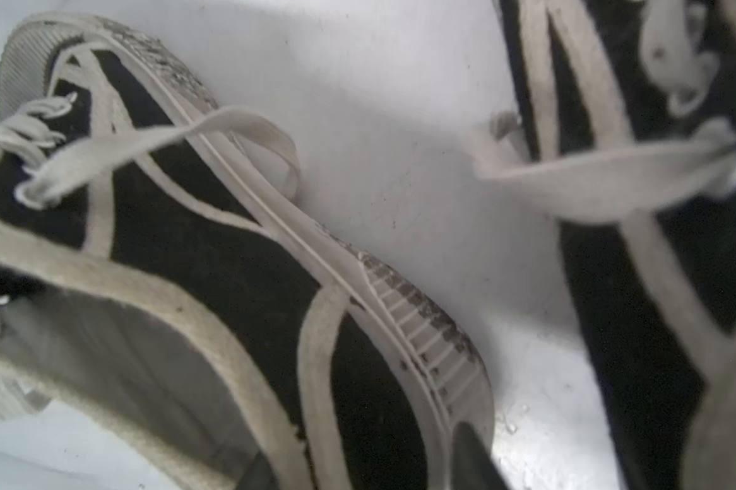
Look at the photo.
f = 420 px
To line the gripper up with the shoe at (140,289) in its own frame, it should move 5 centimeters to the left and 3 centimeters up.
